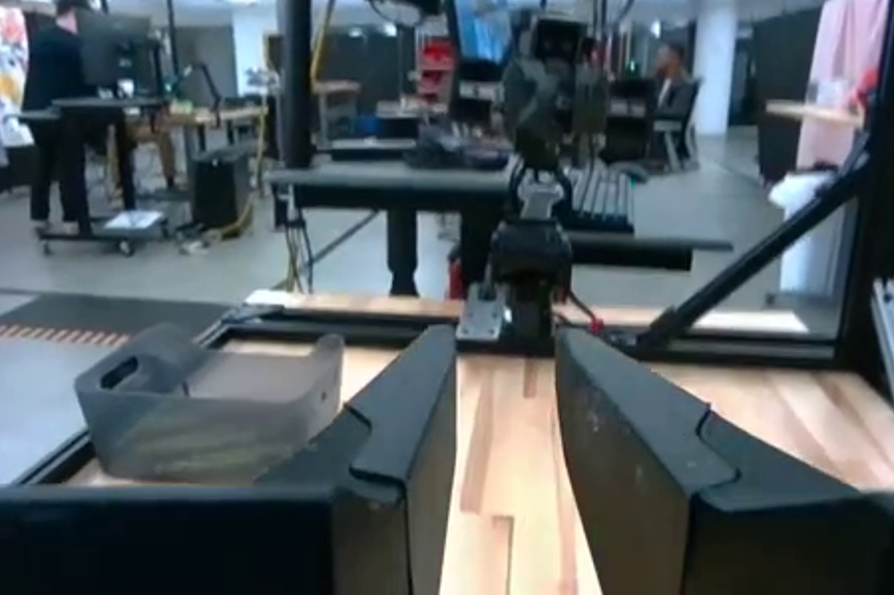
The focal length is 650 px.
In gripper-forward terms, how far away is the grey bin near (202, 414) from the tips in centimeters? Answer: The grey bin is 31.5 cm ahead.
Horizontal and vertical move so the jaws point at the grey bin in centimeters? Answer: 19.9 cm left and 23.3 cm down to line up with the grey bin.
